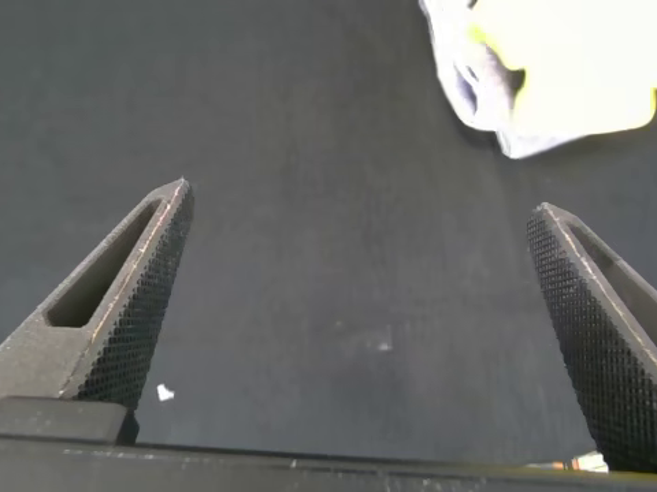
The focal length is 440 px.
What distance is the surface at x=546, y=135 from the camera at? [mm] Leave out the unit. -> 410
Quick sanity check: the surface at x=327, y=114 more than 800 millimeters out from the camera? (Y/N) -> N
Find the distance between the surface at x=268, y=28 and the camera. [mm] Leave out the unit. -> 413
Distance between the surface at x=346, y=105 and the surface at x=546, y=135 please
[mm] Leave out the unit. -> 186
